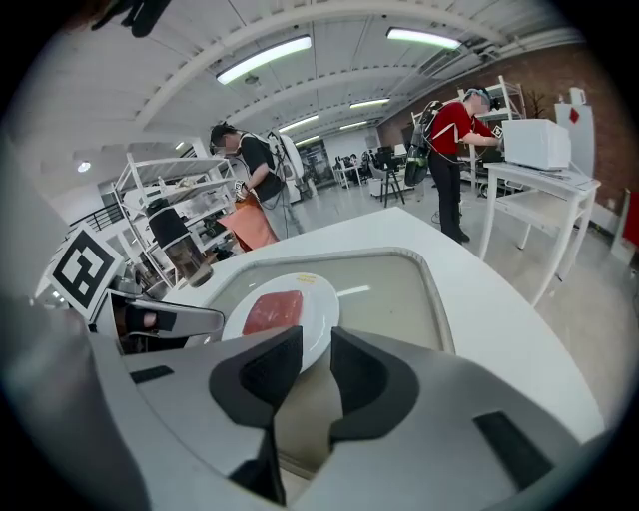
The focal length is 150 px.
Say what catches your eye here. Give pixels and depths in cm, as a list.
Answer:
- meat [272,312]: 15.4 cm

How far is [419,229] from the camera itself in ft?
0.826

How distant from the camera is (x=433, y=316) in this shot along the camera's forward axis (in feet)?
0.383

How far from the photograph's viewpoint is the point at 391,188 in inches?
114.50

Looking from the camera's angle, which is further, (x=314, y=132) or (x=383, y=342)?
(x=314, y=132)

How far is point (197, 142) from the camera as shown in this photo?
2.228 m

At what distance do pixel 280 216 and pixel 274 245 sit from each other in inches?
39.61

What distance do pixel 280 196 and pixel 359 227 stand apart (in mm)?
1127

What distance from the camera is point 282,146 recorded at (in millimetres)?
1120

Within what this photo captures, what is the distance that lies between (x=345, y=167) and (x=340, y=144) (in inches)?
40.40

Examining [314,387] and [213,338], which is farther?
[213,338]

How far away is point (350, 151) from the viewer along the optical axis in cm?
503.2

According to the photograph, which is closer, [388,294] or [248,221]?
[388,294]

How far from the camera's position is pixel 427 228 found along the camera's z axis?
24.3 centimetres

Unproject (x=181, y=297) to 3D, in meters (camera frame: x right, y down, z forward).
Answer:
(-0.397, 0.131, 0.338)

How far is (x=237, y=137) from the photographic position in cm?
99.2

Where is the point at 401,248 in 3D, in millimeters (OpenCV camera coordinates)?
(130, -8, 217)

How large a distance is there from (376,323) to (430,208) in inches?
102.14
